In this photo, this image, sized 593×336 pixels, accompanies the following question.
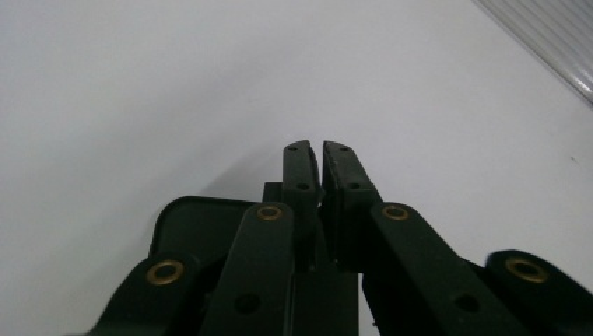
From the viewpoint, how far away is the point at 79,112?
12.3 centimetres

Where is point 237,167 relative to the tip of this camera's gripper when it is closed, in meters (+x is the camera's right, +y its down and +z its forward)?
(-0.036, -0.007, 0.018)

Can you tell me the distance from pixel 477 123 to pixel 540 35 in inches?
3.69

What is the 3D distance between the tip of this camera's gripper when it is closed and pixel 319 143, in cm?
3.5

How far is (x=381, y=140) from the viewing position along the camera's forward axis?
0.491 ft

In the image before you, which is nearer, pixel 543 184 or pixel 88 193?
pixel 88 193

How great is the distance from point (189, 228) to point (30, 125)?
8.0 cm

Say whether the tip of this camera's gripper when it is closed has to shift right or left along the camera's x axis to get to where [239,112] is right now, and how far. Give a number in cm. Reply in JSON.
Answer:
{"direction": "left", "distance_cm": 3.6}

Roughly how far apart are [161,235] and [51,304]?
45 millimetres

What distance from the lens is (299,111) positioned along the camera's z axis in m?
0.145

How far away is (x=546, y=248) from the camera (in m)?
0.151

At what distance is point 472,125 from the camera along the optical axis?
0.165m

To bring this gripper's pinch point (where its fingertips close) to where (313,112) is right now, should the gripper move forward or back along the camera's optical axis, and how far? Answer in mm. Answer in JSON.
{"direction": "forward", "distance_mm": 34}

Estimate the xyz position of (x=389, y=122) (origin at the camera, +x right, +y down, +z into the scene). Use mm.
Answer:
(48, -23, 154)

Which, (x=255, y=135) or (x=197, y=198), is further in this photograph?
(x=255, y=135)

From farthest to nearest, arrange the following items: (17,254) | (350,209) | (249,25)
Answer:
(249,25), (17,254), (350,209)

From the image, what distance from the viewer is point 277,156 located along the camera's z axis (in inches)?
5.35

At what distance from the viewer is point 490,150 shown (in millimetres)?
162

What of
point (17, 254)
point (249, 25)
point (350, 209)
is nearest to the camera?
point (350, 209)

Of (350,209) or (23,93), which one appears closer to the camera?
(350,209)

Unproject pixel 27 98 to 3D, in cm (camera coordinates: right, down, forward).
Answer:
(-10.8, -2.8, 12.1)

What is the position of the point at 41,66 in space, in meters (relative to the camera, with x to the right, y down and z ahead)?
(-0.106, -0.042, 0.126)

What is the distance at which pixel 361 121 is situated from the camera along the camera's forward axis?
0.495 ft

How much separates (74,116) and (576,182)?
0.254 meters

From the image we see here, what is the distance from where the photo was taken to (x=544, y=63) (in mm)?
193

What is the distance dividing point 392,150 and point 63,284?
14.5 centimetres

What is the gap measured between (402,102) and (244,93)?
0.082 metres
